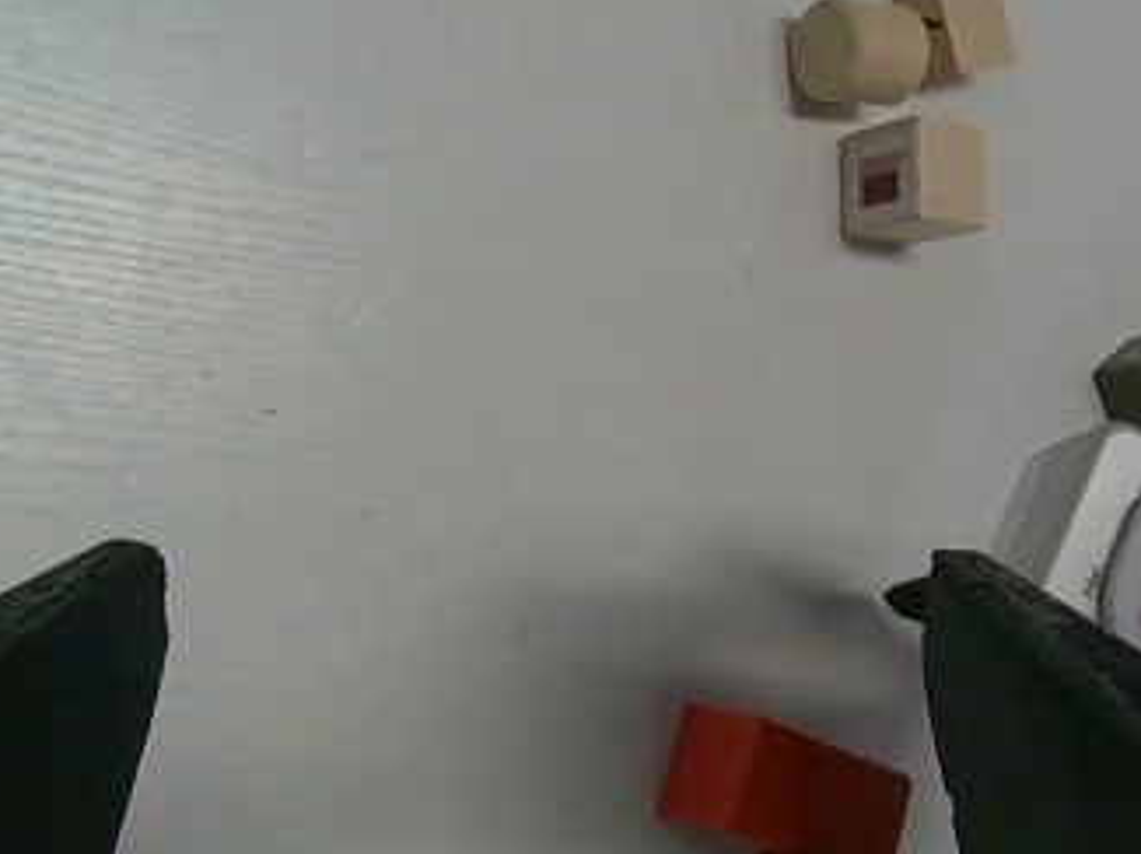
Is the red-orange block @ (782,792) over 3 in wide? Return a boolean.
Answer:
false
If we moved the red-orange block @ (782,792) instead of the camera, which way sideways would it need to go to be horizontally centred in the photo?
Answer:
left
